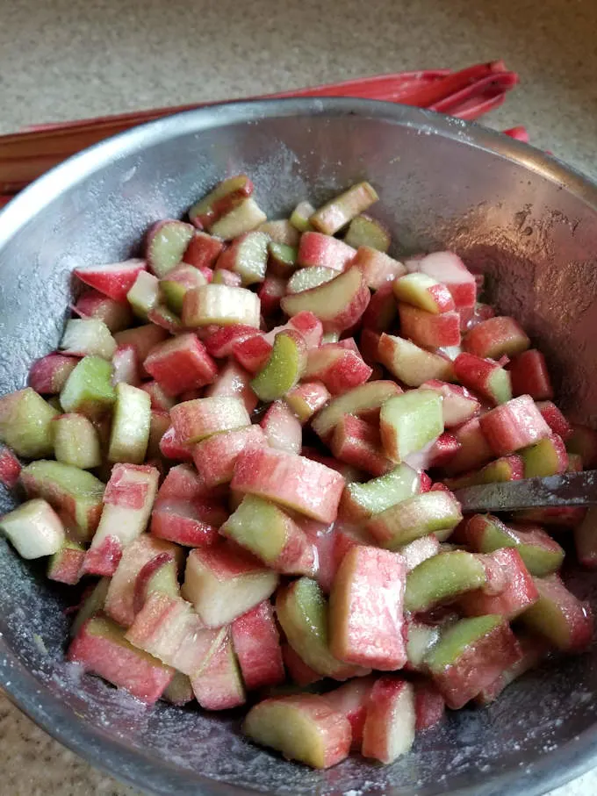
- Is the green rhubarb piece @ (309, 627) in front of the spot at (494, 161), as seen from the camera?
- Yes.
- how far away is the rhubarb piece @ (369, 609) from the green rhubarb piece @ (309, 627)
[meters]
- Estimated: 0.017 meters.
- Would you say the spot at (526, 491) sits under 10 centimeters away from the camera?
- No.
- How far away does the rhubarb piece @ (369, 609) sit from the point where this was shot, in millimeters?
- The camera is 280 millimeters from the rhubarb piece @ (369, 609).
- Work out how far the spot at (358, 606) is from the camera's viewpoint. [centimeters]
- About 27.9 centimeters from the camera.
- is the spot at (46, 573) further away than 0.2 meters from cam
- Yes.
